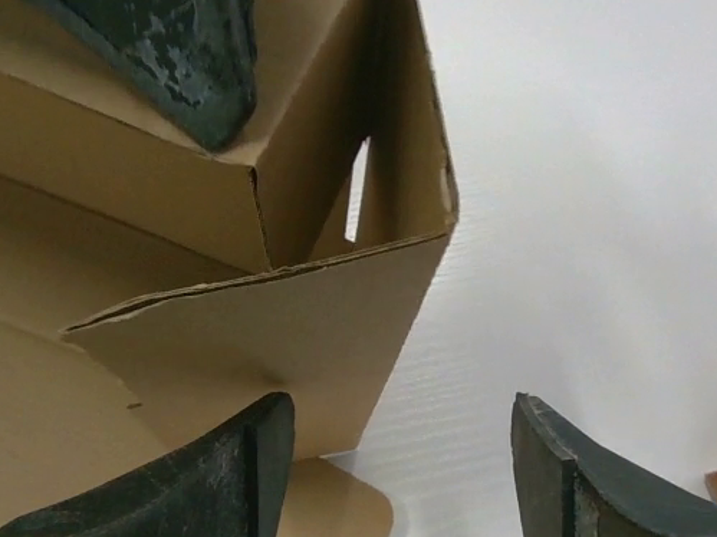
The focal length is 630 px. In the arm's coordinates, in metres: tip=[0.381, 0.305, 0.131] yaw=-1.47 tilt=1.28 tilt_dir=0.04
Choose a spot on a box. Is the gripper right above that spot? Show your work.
Box: pixel (61, 306)
Where the gripper would land: (355, 490)
Error right in the picture ≈ -0.128 m
Error up in the picture ≈ 0.072 m
Picture right, in the arm's axes = (cos(yaw), sin(yaw)) = (cos(-1.47), sin(-1.47)) = (0.101, -0.995)
Picture up, in the arm's axes = (-sin(yaw), cos(yaw)) = (0.995, 0.101)
Move = error right * picture right + error up * picture up = -0.128 * (0.101, -0.995) + 0.072 * (0.995, 0.101) = (0.059, 0.135) m
New position = tip + move = (0.381, 0.305) + (0.059, 0.135) = (0.440, 0.440) m
Distance to move = sqrt(0.059^2 + 0.135^2) = 0.147 m
Lined up (within 0.02 m)? 0.147 >= 0.02, so no
